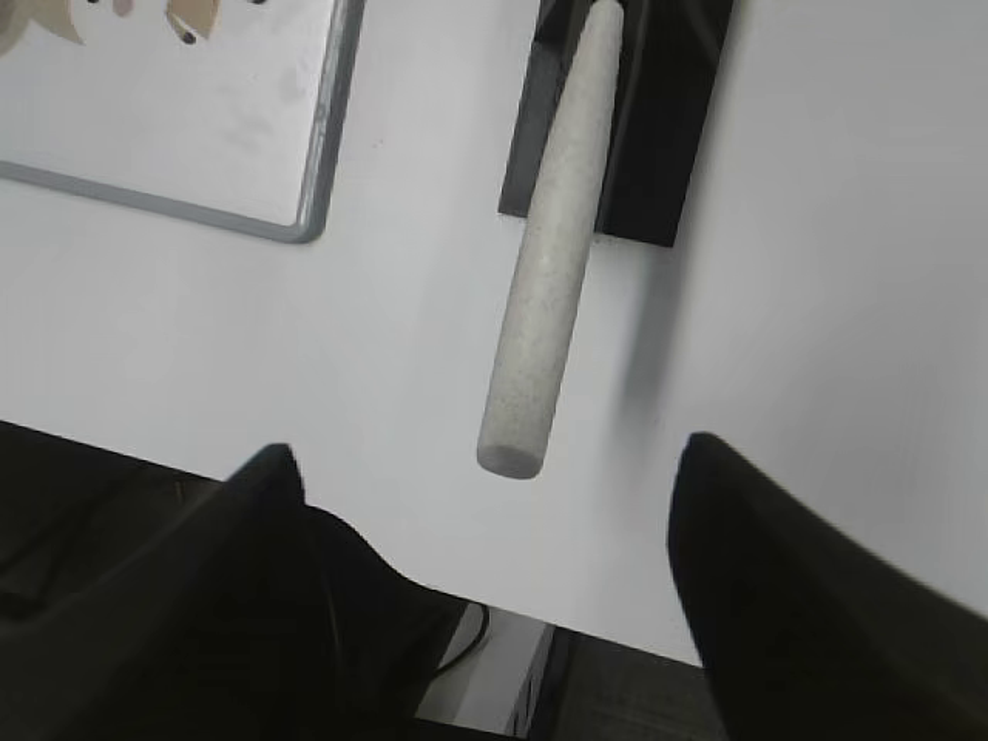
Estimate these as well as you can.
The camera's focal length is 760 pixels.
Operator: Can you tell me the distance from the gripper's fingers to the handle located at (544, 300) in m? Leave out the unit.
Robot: 0.086
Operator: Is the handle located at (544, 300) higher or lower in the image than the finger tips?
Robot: higher
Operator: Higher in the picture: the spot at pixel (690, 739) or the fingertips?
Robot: the fingertips
